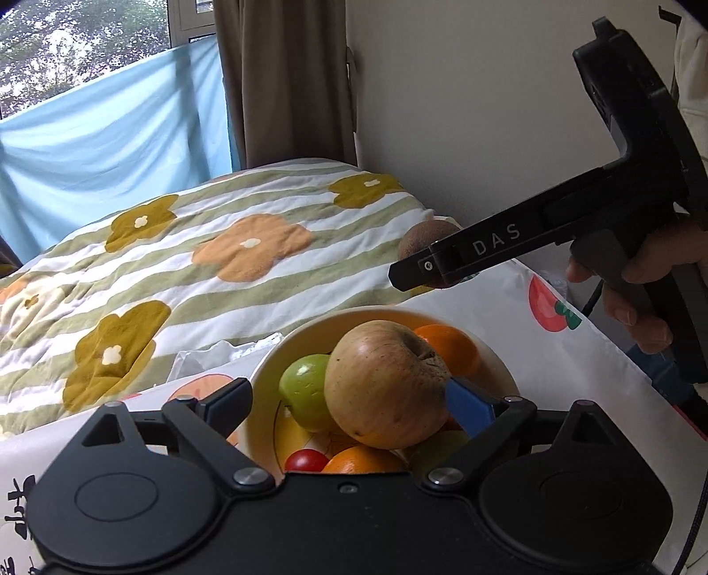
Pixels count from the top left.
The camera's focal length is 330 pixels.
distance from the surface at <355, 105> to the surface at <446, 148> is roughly 54 cm
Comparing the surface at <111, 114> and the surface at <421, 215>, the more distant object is the surface at <111, 114>.
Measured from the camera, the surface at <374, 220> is 82 cm away.
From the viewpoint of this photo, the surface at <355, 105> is 122 cm away.
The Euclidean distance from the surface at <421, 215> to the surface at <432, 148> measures 36 cm.
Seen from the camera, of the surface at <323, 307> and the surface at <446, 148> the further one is the surface at <446, 148>.
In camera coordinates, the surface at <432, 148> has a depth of 97 cm.
